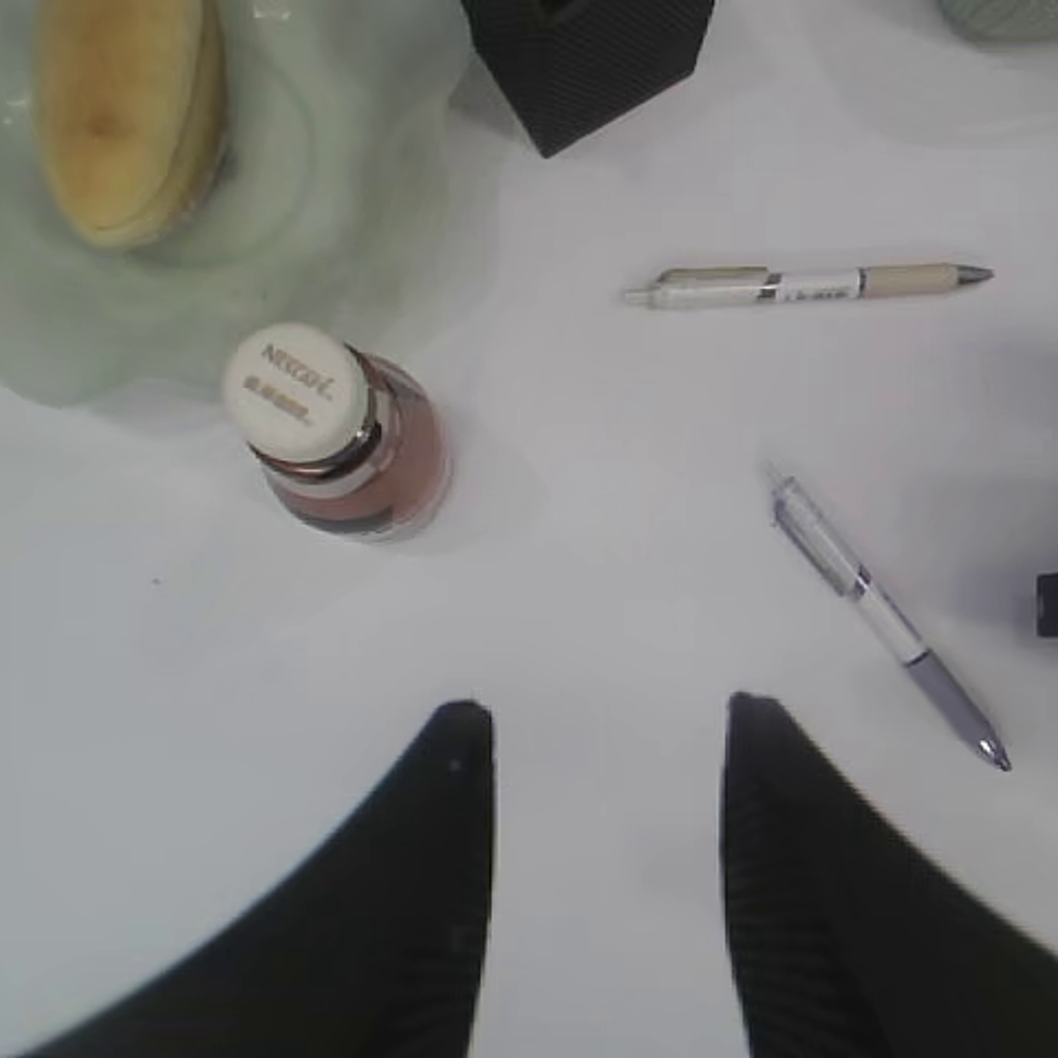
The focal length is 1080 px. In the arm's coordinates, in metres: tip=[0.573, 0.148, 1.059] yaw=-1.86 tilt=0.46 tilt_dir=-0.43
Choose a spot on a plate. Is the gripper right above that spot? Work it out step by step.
Plate: pixel (320, 210)
Where the gripper would land: (544, 644)
Error right in the picture ≈ -0.089 m
Error up in the picture ≈ 0.166 m
Picture right, in the arm's axes = (cos(yaw), sin(yaw)) = (cos(-1.86), sin(-1.86)) = (-0.285, -0.958)
Picture up, in the arm's axes = (-sin(yaw), cos(yaw)) = (0.958, -0.285)
Move = error right × picture right + error up × picture up = -0.089 × (-0.285, -0.958) + 0.166 × (0.958, -0.285) = (0.184, 0.038) m
Target = tip + move = (0.573, 0.148) + (0.184, 0.038) = (0.757, 0.186) m
Length of the move = √(0.184² + 0.038²) = 0.188 m
Lined up (within 0.02 m)? 0.188 ≥ 0.02, so no
